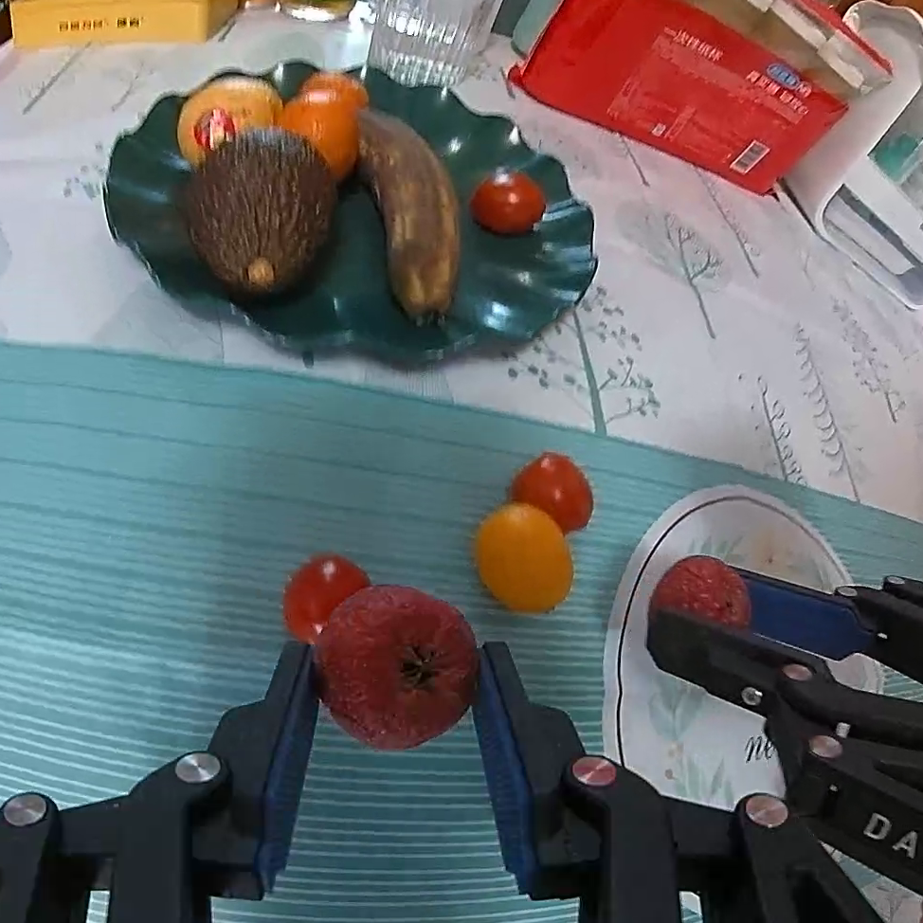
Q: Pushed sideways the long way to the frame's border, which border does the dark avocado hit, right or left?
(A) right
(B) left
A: (A) right
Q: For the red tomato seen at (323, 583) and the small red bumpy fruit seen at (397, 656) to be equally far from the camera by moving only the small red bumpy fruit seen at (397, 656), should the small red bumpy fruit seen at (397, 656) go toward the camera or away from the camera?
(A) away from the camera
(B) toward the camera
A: (A) away from the camera
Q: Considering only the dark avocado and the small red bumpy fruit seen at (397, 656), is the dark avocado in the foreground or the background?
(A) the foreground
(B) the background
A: (B) the background
